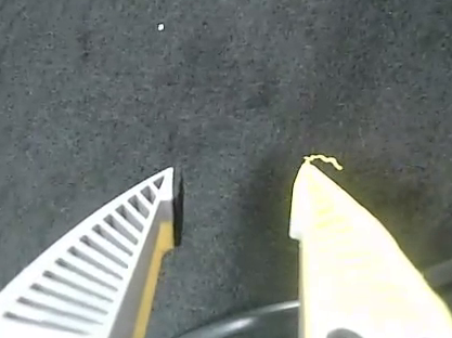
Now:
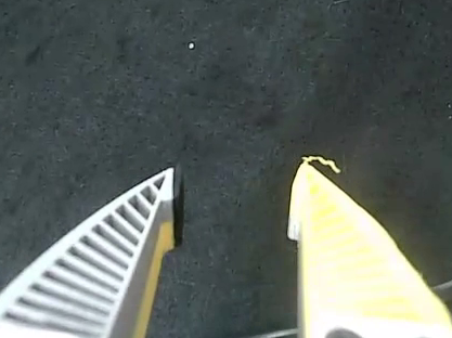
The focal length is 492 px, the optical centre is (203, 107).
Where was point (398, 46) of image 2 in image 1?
out of view
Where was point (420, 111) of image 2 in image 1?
[446, 57]
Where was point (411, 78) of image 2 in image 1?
[429, 19]
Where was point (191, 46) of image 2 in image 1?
[161, 27]
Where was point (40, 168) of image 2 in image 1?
[15, 197]
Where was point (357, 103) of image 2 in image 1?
[366, 61]
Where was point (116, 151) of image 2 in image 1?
[95, 164]
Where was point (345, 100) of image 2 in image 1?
[351, 60]
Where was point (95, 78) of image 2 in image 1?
[60, 84]
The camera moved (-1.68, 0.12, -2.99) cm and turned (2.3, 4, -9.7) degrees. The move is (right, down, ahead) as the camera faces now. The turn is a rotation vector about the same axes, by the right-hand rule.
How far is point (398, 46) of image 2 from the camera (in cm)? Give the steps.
In image 1: out of view, so can't triangulate
Depth ~ 18.2 cm
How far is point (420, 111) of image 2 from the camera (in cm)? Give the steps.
In image 1: (446, 57)
Lens distortion: small
With the camera's turn undone = (446, 57) rotated by (-2.3, -4, 9.7) degrees = (408, 115)
Parallax in x = 408 - 420 = -12 px
Pixels from centre = 408 - 203 = 205 px
Depth = (focal length * move right - pixels from centre * move ahead) / parallax = (492 * (-1.68) - 205 * (-2.99)) / (-12) = (-826.56 - (-612.95)) / (-12) = -213.61 / (-12) = 17.8 cm
